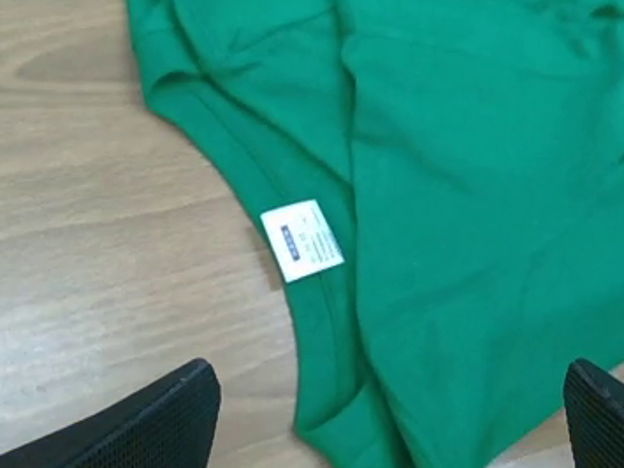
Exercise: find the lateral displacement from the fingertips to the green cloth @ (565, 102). Measured sideways from the fingers, the position of the green cloth @ (565, 102) is 8.8 cm to the right.
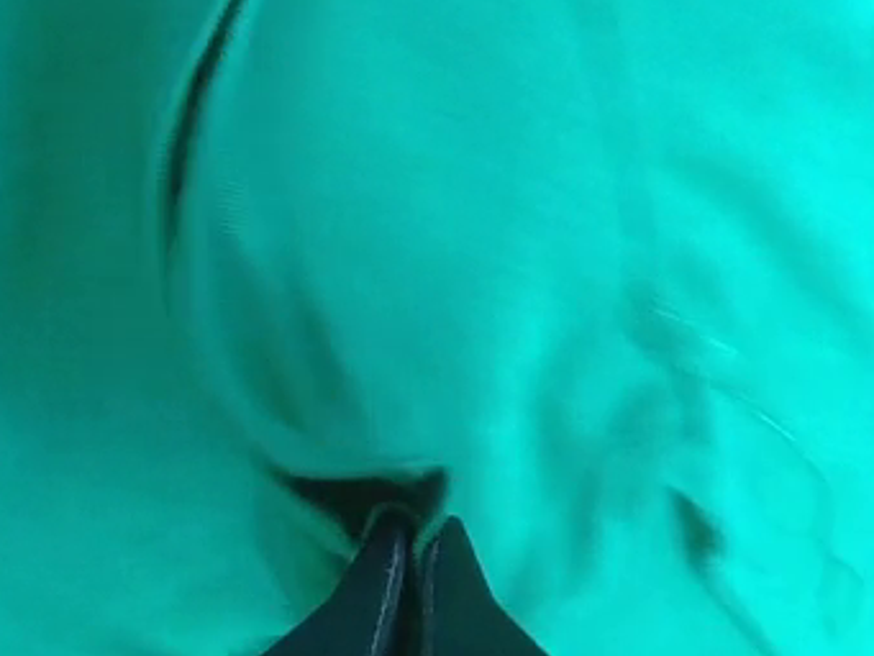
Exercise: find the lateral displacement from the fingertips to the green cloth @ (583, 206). Measured sideways from the fingers, the position of the green cloth @ (583, 206) is 2.7 cm to the right.
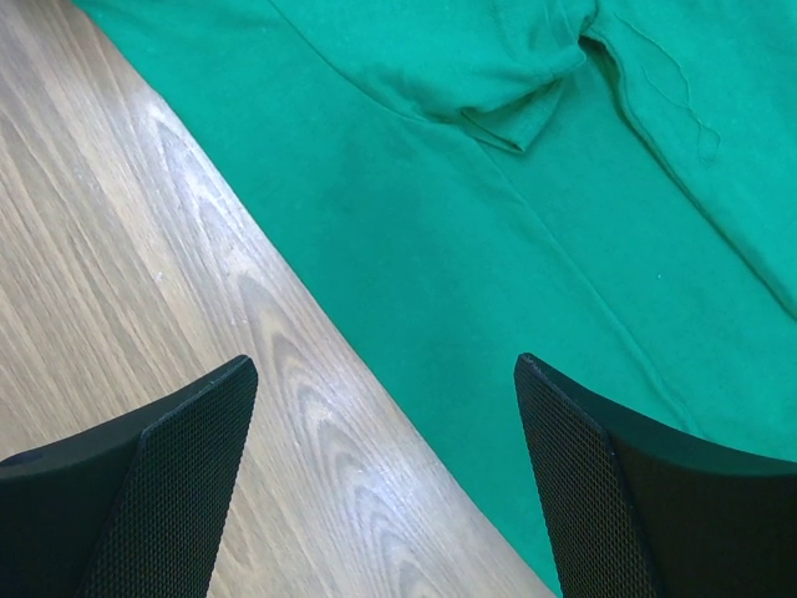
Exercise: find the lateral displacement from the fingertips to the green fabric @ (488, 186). Measured sideways from the fingers, the position of the green fabric @ (488, 186) is 4.9 cm to the right.
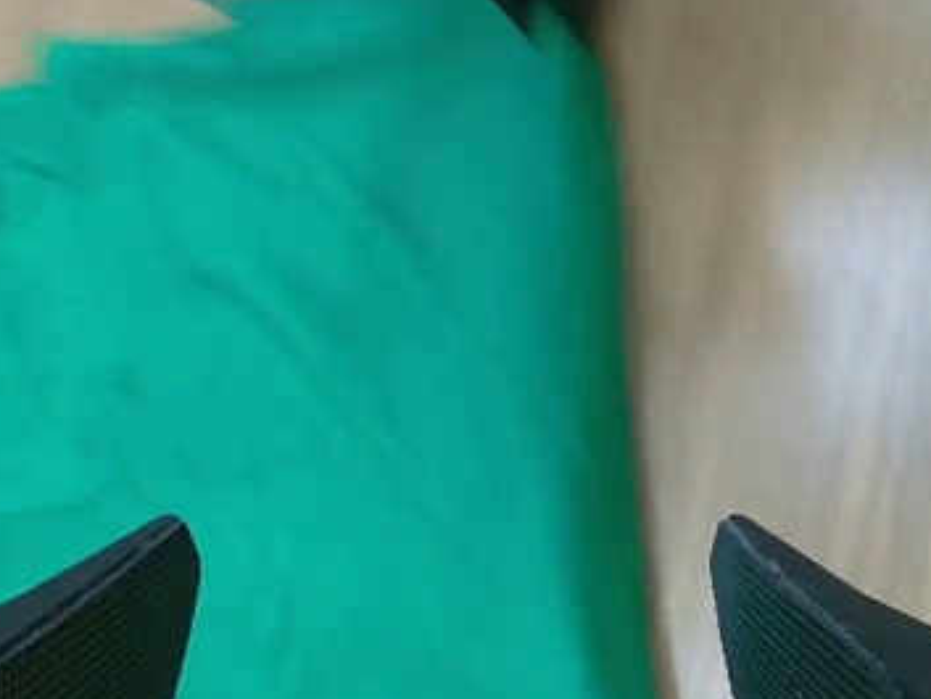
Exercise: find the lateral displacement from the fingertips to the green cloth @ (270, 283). Measured sideways from the fingers, the position of the green cloth @ (270, 283) is 7.1 cm to the left.
